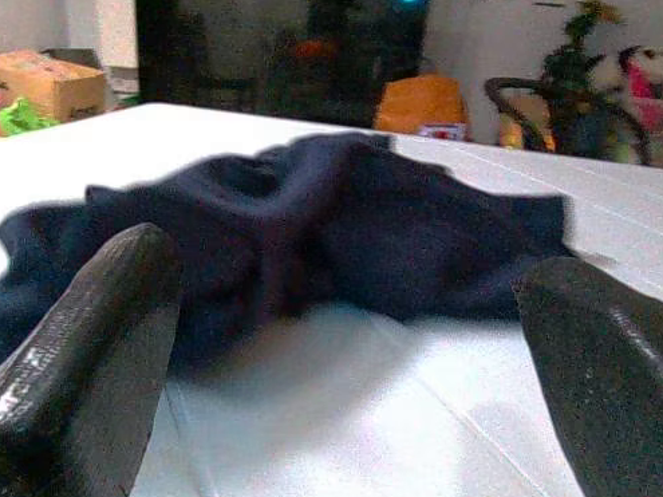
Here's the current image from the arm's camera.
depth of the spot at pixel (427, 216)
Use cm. 29.7 centimetres
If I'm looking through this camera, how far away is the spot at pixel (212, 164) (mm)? 294 millimetres
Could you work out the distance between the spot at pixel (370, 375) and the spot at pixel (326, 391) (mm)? 24 millimetres
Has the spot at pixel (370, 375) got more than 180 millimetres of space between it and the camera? Yep
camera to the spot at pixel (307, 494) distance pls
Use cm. 16.8 centimetres
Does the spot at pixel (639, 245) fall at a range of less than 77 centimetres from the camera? Yep
